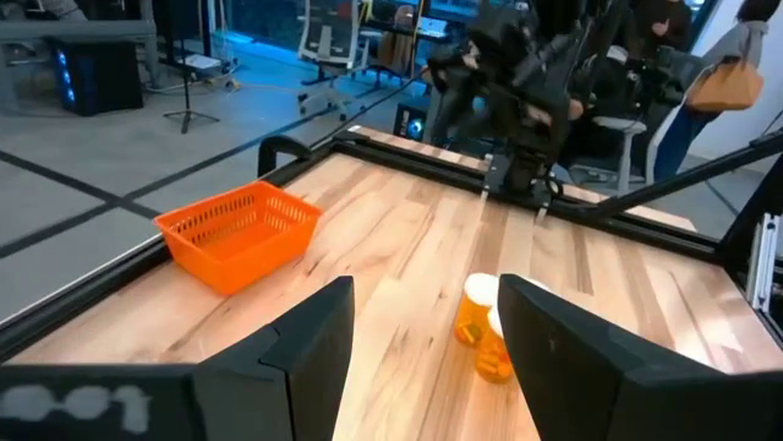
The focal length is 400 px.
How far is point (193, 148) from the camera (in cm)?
253.8
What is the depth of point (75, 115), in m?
2.644
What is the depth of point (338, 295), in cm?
9.1
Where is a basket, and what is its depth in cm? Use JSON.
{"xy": [237, 233], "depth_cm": 49.9}
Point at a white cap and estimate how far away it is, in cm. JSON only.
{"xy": [482, 283], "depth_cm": 39.5}
